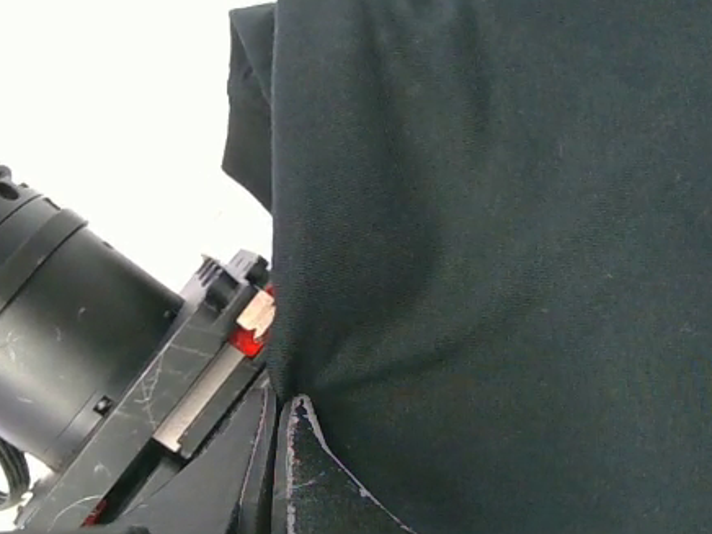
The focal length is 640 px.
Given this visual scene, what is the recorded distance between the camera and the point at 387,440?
151 mm

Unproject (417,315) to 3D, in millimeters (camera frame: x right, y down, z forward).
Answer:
(14, 12, 154)

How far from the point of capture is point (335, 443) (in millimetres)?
149

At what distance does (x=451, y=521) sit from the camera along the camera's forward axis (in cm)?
15.1

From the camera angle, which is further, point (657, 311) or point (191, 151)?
point (191, 151)

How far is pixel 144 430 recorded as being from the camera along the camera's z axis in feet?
0.44

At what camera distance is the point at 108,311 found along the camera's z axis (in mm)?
144

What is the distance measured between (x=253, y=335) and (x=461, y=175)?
2.56 inches

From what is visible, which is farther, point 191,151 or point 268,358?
point 191,151

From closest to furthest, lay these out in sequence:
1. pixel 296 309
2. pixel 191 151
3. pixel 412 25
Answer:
pixel 296 309
pixel 412 25
pixel 191 151

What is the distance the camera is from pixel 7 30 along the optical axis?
10.85 inches

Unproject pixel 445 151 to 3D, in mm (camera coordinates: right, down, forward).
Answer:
(22, -29, 161)

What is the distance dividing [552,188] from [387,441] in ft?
0.24

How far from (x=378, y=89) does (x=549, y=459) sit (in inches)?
3.84

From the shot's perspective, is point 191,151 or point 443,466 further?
point 191,151

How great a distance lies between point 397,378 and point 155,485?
0.06 metres

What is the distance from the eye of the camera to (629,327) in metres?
0.15

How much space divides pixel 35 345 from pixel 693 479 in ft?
0.50

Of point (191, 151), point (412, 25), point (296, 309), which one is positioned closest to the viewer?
point (296, 309)

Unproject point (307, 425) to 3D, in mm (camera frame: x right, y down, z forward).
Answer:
(-9, 29, 116)

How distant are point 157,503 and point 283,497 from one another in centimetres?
1.7

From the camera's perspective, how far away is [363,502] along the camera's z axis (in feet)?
0.27

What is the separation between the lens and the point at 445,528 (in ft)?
0.49
